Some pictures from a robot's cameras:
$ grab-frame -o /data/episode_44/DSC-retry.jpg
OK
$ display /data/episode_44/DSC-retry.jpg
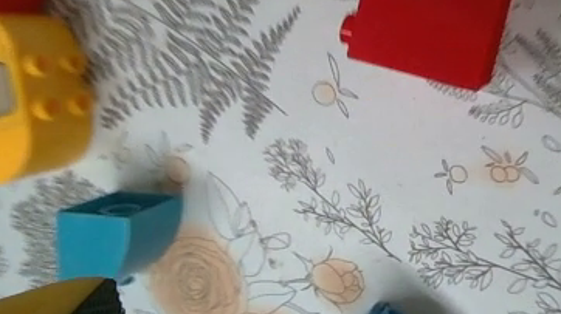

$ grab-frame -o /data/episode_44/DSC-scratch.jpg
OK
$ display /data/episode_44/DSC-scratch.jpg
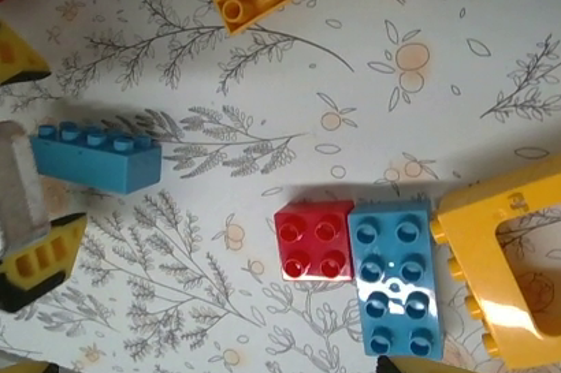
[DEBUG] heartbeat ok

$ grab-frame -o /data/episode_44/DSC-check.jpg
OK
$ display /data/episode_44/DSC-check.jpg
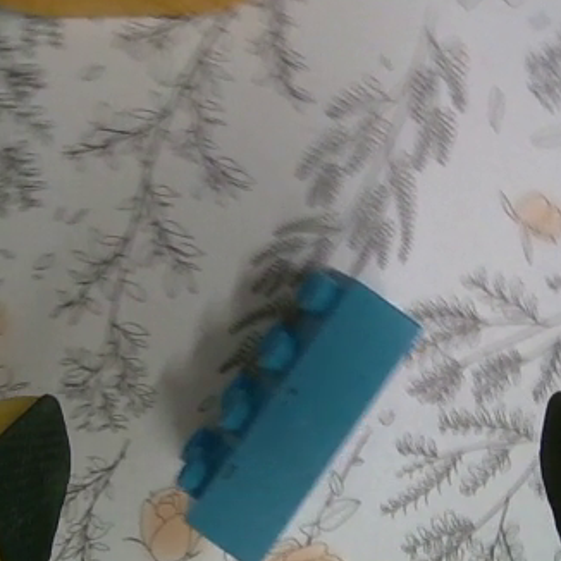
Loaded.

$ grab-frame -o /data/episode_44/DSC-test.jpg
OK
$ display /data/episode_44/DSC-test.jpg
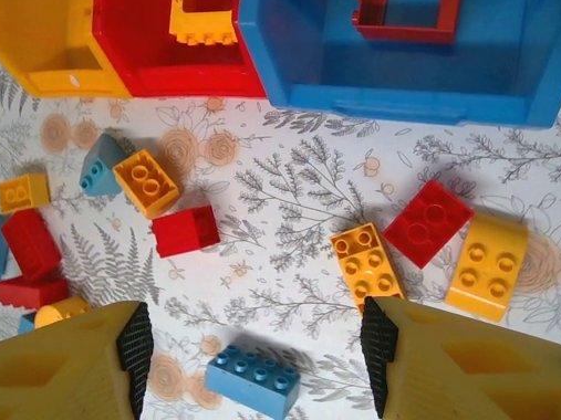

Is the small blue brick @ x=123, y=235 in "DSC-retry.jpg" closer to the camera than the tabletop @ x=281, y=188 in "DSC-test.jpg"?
Yes.
